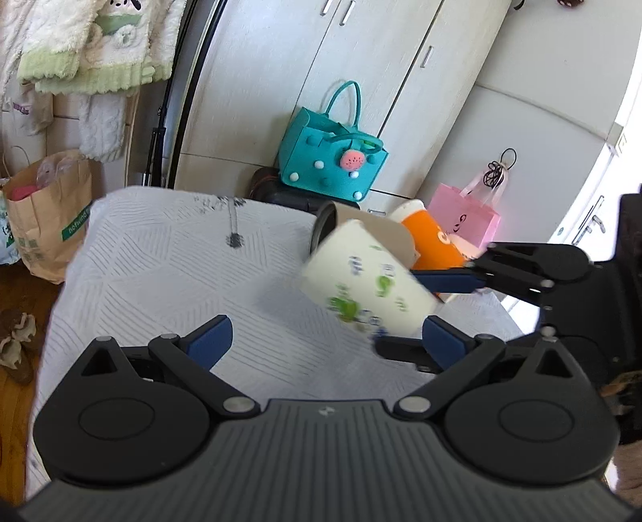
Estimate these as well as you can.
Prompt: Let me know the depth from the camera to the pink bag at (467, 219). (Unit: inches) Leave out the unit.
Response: 39.8

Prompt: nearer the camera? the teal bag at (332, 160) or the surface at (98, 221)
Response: surface at (98, 221)

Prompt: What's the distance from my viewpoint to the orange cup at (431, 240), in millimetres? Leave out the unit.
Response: 382

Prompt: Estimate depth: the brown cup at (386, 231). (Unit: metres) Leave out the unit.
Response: 0.317

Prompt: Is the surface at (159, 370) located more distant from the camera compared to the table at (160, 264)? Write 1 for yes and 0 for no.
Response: 0

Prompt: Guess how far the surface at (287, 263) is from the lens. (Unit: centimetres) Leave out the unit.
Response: 31.5

